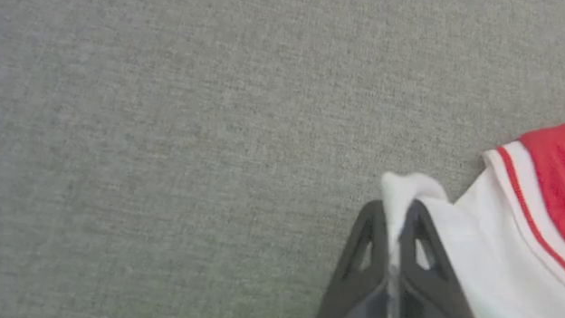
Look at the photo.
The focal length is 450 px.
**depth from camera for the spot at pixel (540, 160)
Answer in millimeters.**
About 153 millimeters.

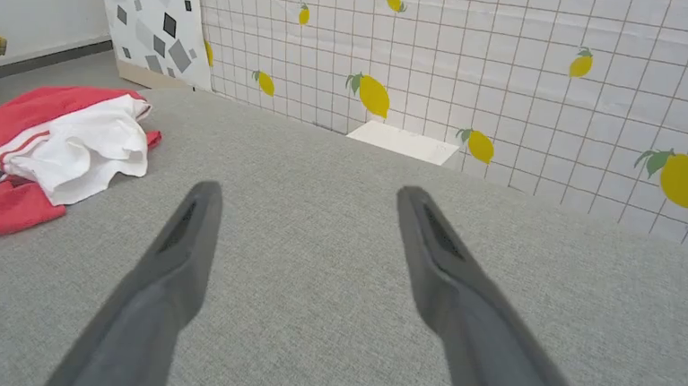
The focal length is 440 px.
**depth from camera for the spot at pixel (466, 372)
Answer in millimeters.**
About 72 millimeters.

